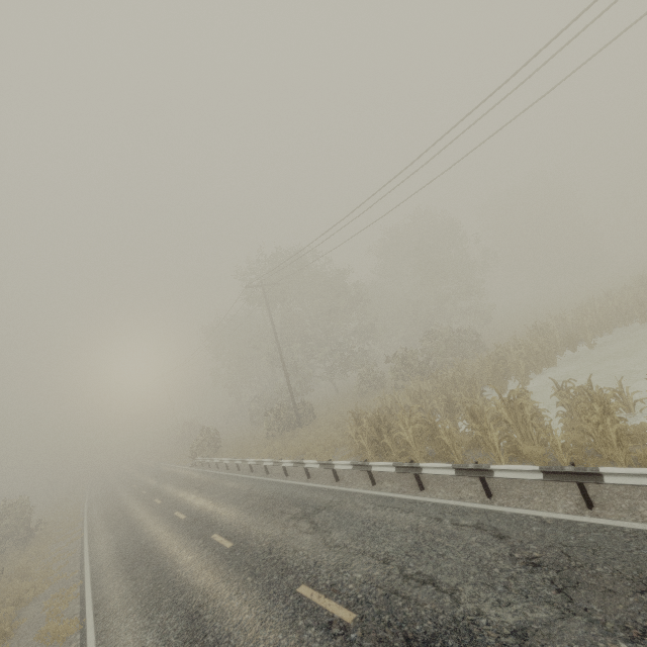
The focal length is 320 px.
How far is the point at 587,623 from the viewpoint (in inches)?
161

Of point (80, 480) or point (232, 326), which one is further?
point (80, 480)

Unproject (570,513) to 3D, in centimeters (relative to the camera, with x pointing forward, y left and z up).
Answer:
(627, -479, -368)

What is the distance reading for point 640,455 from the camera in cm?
674

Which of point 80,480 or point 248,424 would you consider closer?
point 248,424

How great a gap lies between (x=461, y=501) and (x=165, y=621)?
7.58m

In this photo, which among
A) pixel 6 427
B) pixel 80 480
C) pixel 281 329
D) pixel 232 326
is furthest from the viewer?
pixel 6 427

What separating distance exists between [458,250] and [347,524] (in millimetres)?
34697

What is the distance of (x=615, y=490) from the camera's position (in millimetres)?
6461

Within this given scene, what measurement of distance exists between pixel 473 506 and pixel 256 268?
104 ft

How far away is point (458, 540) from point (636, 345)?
1623 centimetres

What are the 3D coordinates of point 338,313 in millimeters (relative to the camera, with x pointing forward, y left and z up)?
(32781, -1485, 973)

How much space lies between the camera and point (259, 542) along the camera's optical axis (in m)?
9.51

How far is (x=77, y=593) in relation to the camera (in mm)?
11469

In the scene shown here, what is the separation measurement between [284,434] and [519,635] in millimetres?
21769

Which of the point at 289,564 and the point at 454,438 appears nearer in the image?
the point at 289,564

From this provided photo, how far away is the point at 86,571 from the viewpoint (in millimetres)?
13070

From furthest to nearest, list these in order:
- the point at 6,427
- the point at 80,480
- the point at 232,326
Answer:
the point at 6,427 > the point at 80,480 > the point at 232,326

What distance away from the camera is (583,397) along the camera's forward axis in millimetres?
8555
